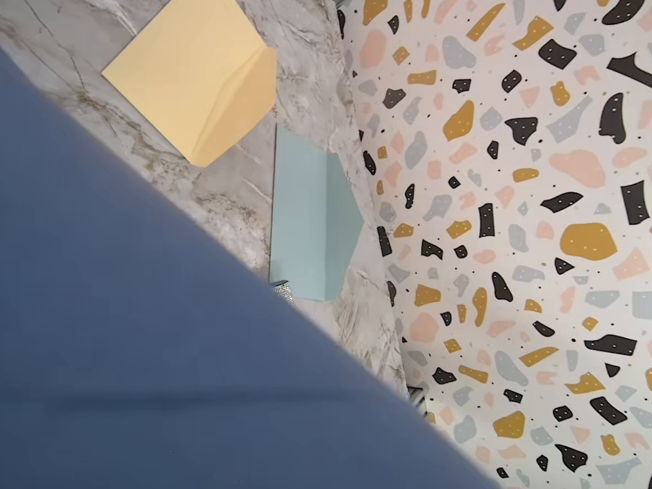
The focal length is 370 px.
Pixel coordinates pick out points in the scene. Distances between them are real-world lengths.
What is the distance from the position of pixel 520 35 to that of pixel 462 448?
0.666m

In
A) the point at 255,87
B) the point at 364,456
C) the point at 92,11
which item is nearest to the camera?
the point at 364,456

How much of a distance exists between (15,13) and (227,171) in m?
0.222

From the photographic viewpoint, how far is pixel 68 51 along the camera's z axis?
0.313 metres

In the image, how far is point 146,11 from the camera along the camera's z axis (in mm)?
377

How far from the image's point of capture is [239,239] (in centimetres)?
43.6

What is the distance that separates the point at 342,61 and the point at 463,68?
19.6 centimetres

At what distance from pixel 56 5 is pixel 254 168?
0.238 meters

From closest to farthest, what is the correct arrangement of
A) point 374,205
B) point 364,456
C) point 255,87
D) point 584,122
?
1. point 364,456
2. point 255,87
3. point 584,122
4. point 374,205

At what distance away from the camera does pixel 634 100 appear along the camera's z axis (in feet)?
1.692

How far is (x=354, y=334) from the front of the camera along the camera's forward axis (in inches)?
23.29

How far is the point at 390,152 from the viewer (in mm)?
700

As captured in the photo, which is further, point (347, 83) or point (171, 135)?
point (347, 83)

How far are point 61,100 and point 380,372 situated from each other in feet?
1.846

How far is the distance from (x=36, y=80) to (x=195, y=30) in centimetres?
18.7

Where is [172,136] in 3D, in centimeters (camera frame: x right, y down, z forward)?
(-16.2, -10.5, 38.1)

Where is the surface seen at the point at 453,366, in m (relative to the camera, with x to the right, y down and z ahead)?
(0.235, 0.213, 0.707)

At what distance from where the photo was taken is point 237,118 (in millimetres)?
432

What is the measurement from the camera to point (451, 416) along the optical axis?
2.385ft

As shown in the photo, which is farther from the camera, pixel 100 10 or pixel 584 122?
pixel 584 122

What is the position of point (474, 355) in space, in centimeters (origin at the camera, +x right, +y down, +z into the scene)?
(26.2, 18.6, 68.3)

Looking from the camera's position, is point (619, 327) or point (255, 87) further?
point (619, 327)

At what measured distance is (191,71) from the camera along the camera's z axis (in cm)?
40.8
